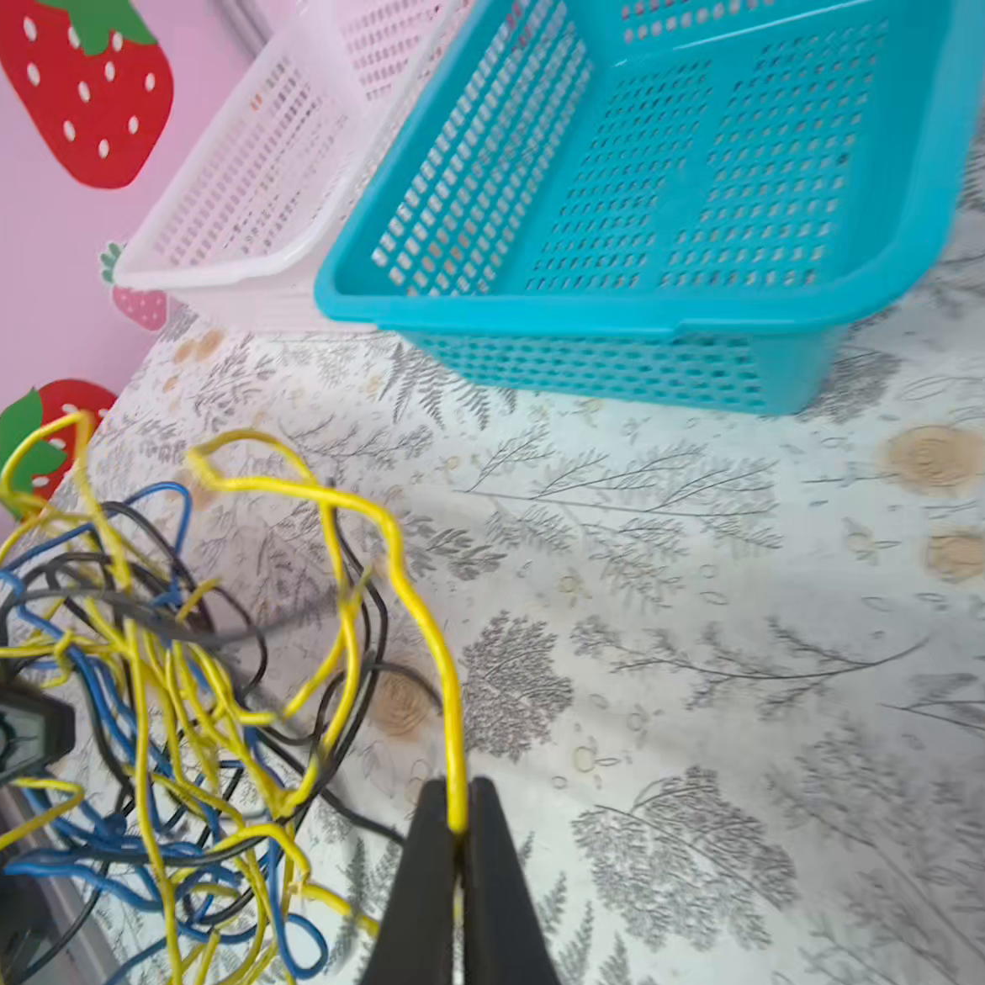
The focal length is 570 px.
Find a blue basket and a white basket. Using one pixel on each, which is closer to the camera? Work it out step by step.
Blue basket: at (664, 183), depth ≈ 35.5 cm
White basket: at (232, 240), depth ≈ 53.3 cm
Depths: 35.5 < 53.3
Closer: blue basket
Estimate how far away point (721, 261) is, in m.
0.31
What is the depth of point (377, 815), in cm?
26.4
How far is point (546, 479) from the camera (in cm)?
30.3
